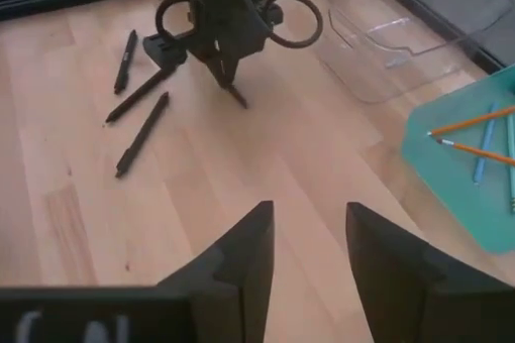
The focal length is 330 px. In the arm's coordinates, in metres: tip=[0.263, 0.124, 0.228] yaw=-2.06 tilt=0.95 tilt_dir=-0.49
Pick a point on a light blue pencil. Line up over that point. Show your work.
Light blue pencil: at (479, 173)
Going straight down, the gripper lands at: (298, 321)
Gap right in the image ≈ 0.235 m
Gap up in the image ≈ 0.173 m
Image right, in the arm's axes = (cos(yaw), sin(yaw)) = (cos(-2.06), sin(-2.06)) = (-0.470, -0.883)
Image up, in the arm's axes = (-sin(yaw), cos(yaw)) = (0.883, -0.470)
Move = gap right × image right + gap up × image up = 0.235 × (-0.470, -0.883) + 0.173 × (0.883, -0.470) = (0.042, -0.289) m
Goal = tip + move = (0.263, 0.124) + (0.042, -0.289) = (0.305, -0.165) m
Length of the move = √(0.042² + (-0.289)²) = 0.292 m
Lined up before the move (within 0.02 m)? 0.292 ≥ 0.02, so no
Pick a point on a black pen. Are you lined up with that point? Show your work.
Black pen: at (132, 150)
Going straight down, the gripper lands at: (298, 321)
Gap right in the image ≈ -0.208 m
Gap up in the image ≈ 0.197 m
Image right, in the arm's axes = (cos(yaw), sin(yaw)) = (cos(-2.06), sin(-2.06)) = (-0.470, -0.883)
Image up, in the arm's axes = (-sin(yaw), cos(yaw)) = (0.883, -0.470)
Move = gap right × image right + gap up × image up = -0.208 × (-0.470, -0.883) + 0.197 × (0.883, -0.470) = (0.272, 0.091) m
Goal = tip + move = (0.263, 0.124) + (0.272, 0.091) = (0.535, 0.215) m
Length of the move = √(0.272² + 0.091²) = 0.287 m
Lined up (within 0.02 m)? 0.287 ≥ 0.02, so no
